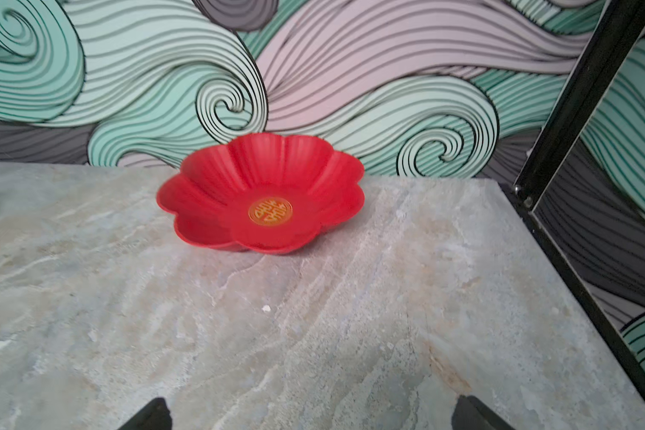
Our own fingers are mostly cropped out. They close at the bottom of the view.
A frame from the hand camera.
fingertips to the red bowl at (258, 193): 37 centimeters
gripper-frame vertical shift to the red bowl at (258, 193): down by 3 centimeters
